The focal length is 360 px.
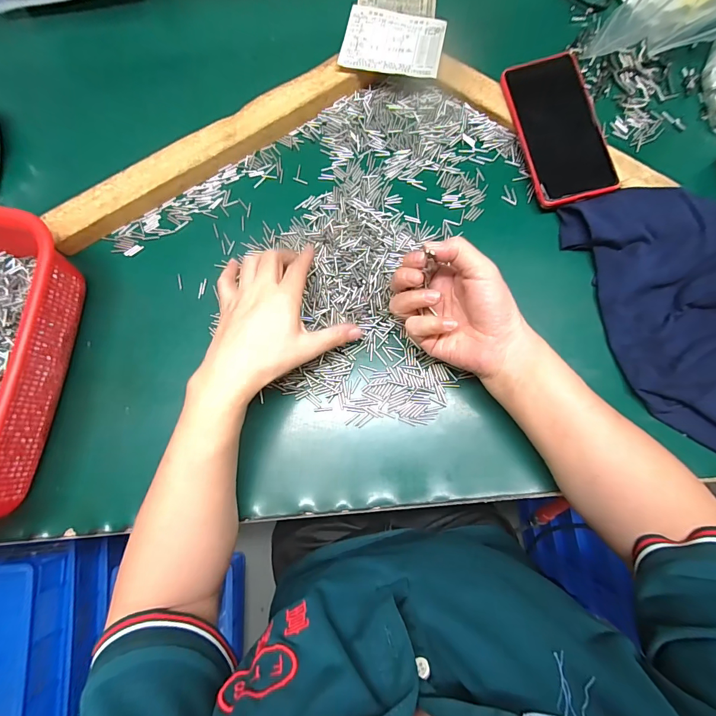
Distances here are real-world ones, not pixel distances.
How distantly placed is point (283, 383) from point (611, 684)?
288 mm

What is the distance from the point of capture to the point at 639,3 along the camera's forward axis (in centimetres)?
37.5

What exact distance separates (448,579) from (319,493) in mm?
135

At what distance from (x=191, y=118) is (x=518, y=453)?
1.795 ft

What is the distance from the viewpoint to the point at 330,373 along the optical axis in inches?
13.60

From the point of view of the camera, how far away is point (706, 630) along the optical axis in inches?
7.51

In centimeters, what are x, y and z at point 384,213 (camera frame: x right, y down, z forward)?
(2.9, -15.4, 38.4)

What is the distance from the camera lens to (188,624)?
264mm

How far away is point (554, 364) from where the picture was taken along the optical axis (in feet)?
0.907

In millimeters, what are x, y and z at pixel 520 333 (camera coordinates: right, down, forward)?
(125, -19, 277)

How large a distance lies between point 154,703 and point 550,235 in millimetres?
492

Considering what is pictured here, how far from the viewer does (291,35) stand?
0.458 m

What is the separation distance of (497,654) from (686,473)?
0.190 meters

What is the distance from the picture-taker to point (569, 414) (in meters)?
0.270

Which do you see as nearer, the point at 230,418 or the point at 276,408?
the point at 230,418

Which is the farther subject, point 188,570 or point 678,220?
point 678,220

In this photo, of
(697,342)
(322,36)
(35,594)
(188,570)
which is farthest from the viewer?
(35,594)

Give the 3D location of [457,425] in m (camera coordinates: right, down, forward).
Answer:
(0.092, 0.062, 0.332)

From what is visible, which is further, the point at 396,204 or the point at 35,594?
the point at 35,594

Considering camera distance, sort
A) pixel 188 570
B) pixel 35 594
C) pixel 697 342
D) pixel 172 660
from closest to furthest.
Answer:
1. pixel 172 660
2. pixel 188 570
3. pixel 697 342
4. pixel 35 594

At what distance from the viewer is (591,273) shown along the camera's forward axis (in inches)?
14.13

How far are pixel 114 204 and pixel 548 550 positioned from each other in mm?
1031

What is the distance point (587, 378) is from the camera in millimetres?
341
